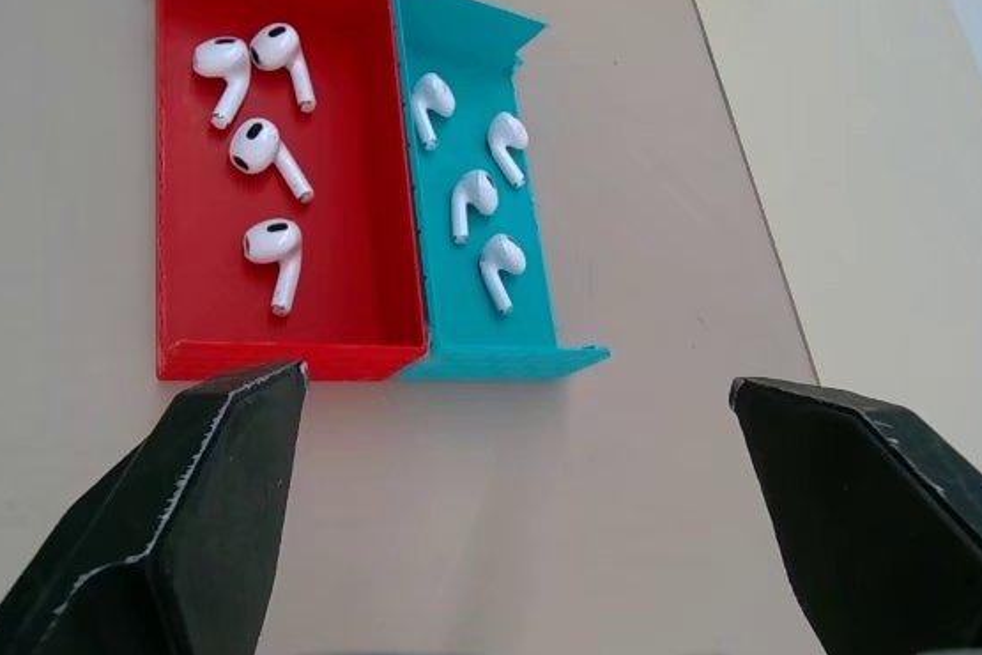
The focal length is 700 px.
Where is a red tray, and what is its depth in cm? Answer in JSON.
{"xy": [282, 188], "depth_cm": 24.3}
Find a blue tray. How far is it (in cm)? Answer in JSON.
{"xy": [471, 317], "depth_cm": 26.9}
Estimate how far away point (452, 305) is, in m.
0.267
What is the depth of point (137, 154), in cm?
22.4
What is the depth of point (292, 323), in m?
0.230
